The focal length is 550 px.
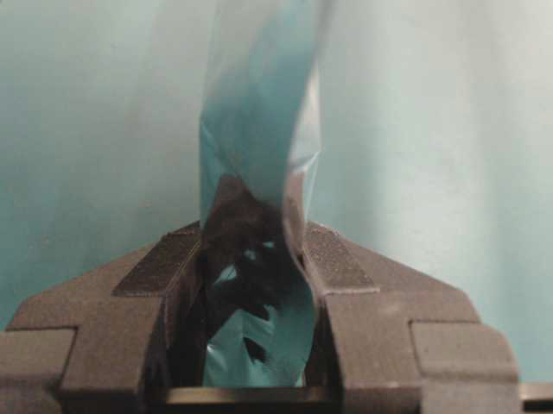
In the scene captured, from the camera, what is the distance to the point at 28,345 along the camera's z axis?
0.086 meters

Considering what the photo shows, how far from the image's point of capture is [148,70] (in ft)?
0.650

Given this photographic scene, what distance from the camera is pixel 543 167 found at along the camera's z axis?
20.7 cm

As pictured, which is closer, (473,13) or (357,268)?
(357,268)

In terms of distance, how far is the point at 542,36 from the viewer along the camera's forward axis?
227 millimetres

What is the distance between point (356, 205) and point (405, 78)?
5.6 cm

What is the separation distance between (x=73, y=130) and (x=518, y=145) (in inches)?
6.46

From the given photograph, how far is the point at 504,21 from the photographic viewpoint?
0.224 metres

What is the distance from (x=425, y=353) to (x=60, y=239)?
0.131m

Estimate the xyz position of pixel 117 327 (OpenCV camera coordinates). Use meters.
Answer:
(-0.024, 0.020, 0.089)

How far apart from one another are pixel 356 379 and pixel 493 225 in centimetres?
14.0

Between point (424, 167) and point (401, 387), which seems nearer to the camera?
point (401, 387)

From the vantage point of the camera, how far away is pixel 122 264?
4.50 inches

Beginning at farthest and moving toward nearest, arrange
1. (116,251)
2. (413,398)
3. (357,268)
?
(116,251), (357,268), (413,398)

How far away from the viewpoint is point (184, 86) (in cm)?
19.8

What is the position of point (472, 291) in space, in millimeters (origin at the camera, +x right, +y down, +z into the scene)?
(72, 30, 191)

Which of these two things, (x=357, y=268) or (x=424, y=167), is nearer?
(x=357, y=268)

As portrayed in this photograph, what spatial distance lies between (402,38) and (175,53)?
8.9 cm

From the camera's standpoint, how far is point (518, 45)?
22.1 centimetres

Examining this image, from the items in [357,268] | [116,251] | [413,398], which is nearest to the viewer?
[413,398]

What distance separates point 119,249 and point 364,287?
100mm

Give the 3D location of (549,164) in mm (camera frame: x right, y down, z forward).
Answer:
(107, -15, 207)

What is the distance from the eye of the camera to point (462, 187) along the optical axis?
0.202 metres
